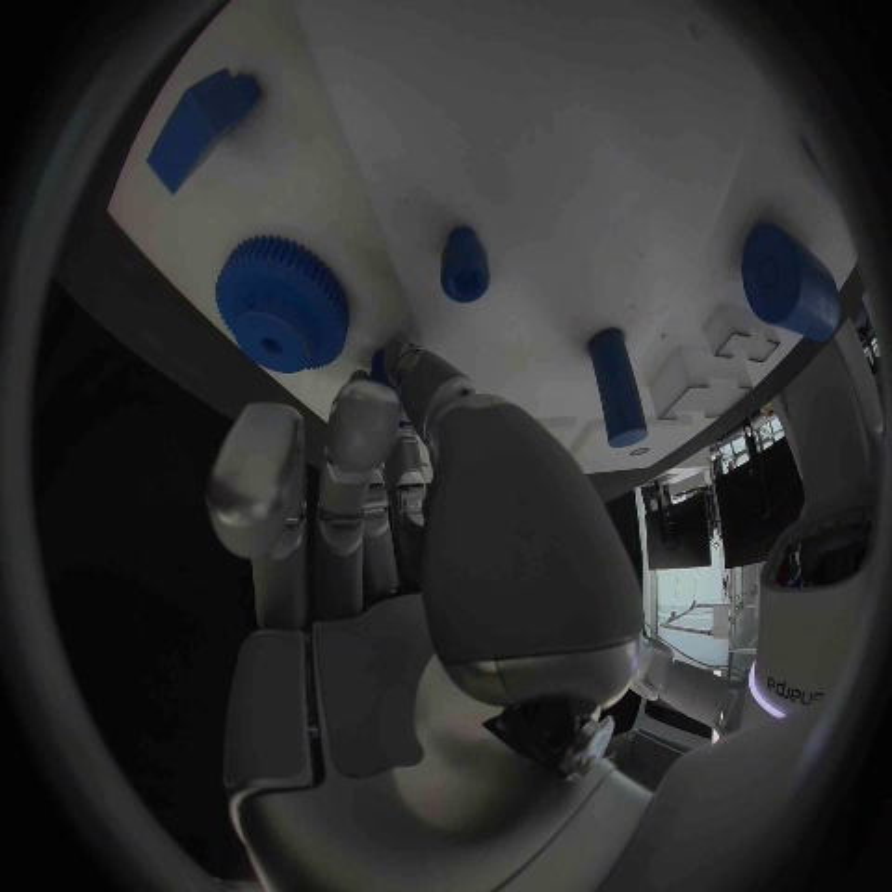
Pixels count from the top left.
Q1. quick check: the blue peg at pixel (461,261) or the blue gear at pixel (283,303) closer to cam?
[A] the blue gear
[B] the blue peg
A1. B

Q2. What's the physical length of the blue peg at pixel (461,261)? Roughly is fine.
A2. 18 mm

